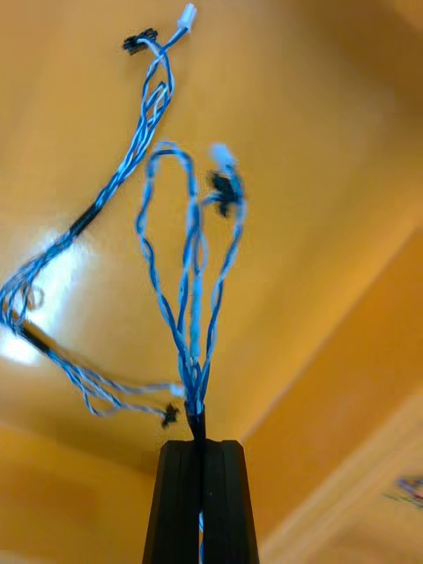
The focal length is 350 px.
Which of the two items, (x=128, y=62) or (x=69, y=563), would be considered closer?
(x=128, y=62)

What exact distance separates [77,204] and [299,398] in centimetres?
16.9

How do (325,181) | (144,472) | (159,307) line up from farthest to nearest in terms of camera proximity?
1. (144,472)
2. (159,307)
3. (325,181)

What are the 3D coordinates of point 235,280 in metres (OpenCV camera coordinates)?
(0.018, -0.001, 0.194)

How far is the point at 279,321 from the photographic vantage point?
0.675 feet

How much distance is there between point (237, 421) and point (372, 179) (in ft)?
0.558

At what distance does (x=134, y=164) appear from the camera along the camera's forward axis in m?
0.164

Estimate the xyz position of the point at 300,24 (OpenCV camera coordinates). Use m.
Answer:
(0.042, -0.112, 0.149)

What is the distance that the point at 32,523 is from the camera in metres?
0.191

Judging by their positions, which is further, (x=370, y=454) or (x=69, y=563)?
(x=69, y=563)

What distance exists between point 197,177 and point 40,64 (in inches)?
3.25

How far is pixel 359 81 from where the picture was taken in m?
0.159

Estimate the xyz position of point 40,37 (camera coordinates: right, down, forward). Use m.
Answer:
(-0.069, -0.103, 0.144)

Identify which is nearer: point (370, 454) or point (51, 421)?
point (370, 454)

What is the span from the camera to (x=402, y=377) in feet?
0.523

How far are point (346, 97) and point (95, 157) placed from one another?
0.121 metres

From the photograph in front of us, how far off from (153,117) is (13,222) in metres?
0.088

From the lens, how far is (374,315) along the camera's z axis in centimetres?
18.9

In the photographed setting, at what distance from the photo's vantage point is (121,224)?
0.581ft

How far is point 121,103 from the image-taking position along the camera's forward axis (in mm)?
155

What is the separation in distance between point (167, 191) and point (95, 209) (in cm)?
3.6

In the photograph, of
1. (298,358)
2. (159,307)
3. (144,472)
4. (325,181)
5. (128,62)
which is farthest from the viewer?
(144,472)

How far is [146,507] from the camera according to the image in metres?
0.234
